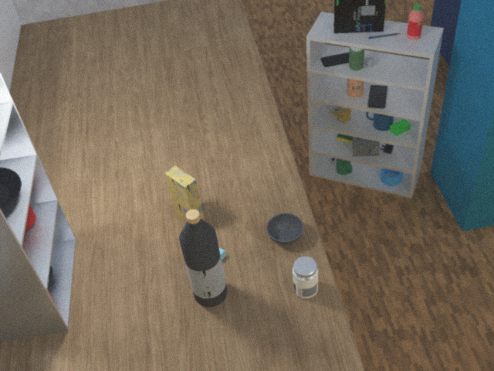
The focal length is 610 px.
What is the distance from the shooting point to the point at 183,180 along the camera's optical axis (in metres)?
1.638

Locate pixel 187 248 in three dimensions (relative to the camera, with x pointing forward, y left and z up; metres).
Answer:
(1.399, 0.137, -0.144)

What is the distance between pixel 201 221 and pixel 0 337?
0.614 m

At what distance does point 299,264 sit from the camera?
150.1cm

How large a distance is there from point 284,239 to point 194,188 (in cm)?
28.6

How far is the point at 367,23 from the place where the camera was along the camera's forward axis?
8.150 feet

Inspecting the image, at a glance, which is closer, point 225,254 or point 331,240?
point 225,254

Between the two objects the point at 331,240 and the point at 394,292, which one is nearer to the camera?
the point at 394,292

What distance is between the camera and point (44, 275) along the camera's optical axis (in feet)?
4.788

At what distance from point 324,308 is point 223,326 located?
10.11 inches

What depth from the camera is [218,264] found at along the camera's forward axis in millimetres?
1472

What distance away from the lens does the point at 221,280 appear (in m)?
1.518

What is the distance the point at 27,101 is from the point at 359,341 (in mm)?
1582

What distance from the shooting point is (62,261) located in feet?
5.575

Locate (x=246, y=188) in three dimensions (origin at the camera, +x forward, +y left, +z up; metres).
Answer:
(1.840, 0.001, -0.010)

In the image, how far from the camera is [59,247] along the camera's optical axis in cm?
173.6

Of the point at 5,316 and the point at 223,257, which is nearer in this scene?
the point at 5,316
